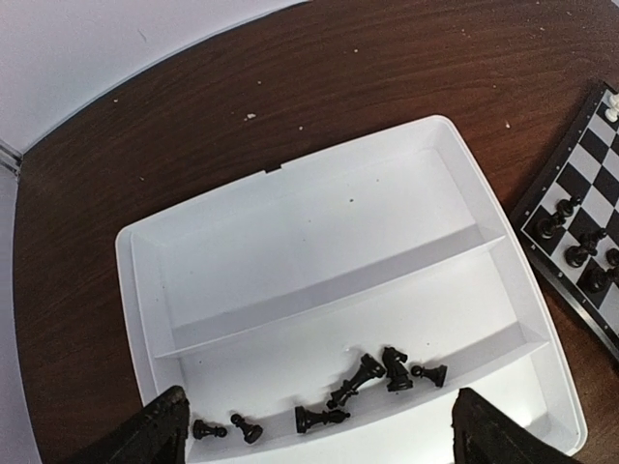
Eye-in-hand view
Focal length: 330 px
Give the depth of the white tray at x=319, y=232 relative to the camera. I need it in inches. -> 9.8 in
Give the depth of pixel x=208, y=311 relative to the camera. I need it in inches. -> 9.4 in
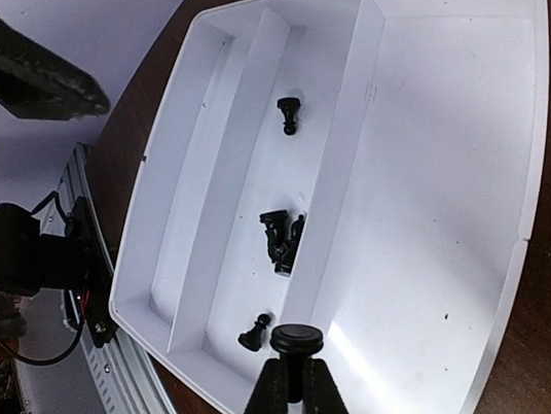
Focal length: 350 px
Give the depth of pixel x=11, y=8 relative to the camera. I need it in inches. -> 12.0 in
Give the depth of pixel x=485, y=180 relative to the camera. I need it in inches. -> 5.9 in
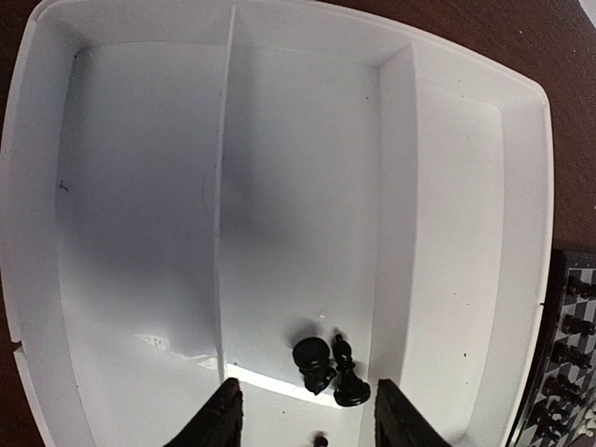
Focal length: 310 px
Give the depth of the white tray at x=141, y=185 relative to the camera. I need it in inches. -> 4.8 in
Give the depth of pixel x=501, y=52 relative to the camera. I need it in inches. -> 7.2 in
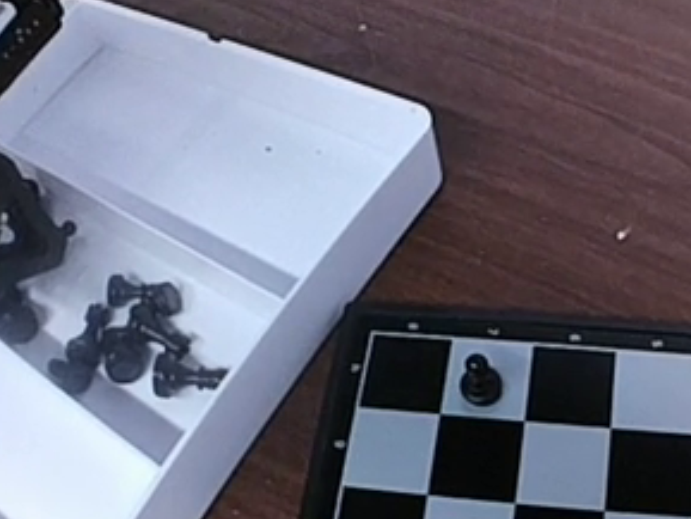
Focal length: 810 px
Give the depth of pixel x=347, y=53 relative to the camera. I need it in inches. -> 17.5 in
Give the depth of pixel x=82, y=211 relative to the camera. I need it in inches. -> 16.4 in
